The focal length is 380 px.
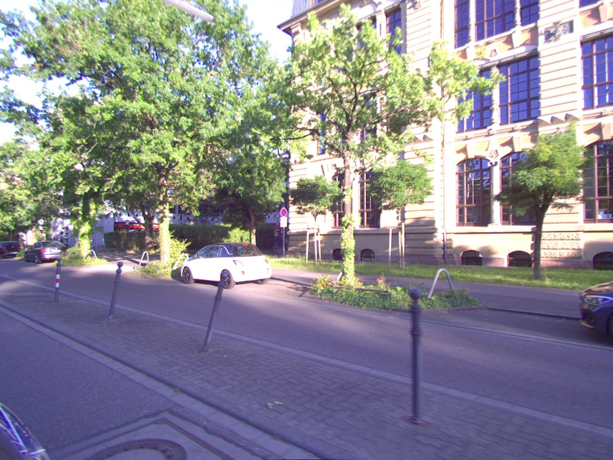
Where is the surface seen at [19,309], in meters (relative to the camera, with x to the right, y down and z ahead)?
(-5.98, 1.62, 8.03)

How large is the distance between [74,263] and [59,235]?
1458 inches

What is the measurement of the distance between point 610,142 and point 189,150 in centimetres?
1802

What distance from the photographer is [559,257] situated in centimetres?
1699

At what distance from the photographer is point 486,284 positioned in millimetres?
12498

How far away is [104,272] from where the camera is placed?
65.1 ft

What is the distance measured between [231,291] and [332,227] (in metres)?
13.8

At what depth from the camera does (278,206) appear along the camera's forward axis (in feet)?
76.1

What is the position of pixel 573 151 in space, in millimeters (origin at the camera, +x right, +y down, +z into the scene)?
(8424, -2383, 11962)

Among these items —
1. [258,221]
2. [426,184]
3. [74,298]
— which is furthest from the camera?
[258,221]

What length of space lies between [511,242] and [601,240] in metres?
3.47

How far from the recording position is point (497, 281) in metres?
12.8

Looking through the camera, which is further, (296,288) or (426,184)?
(426,184)

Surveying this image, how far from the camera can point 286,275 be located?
16.5 m

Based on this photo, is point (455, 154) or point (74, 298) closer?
point (74, 298)

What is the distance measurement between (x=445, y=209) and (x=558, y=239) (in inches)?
212

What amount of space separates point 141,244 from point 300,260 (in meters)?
26.2

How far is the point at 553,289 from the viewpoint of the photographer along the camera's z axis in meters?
11.4

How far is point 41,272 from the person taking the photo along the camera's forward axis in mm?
19856

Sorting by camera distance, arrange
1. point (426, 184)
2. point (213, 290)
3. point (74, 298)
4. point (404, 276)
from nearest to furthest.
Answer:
point (74, 298) < point (213, 290) < point (404, 276) < point (426, 184)

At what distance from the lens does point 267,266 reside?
1301cm

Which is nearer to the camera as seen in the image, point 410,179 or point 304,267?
point 410,179

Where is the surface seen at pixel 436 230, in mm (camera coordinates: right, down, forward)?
(6755, 20, 19826)
